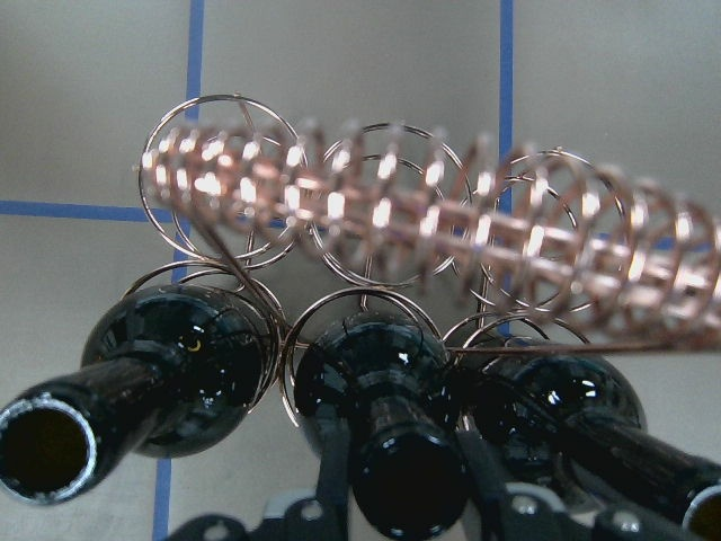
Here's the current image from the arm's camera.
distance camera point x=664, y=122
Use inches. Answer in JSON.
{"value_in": 16.0}
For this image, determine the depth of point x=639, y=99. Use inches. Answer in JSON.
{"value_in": 16.0}
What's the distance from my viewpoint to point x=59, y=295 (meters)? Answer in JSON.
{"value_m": 0.367}
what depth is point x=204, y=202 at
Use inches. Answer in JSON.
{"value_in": 7.5}
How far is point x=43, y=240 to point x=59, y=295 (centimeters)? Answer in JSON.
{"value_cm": 4.1}
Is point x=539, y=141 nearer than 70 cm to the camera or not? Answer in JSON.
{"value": true}
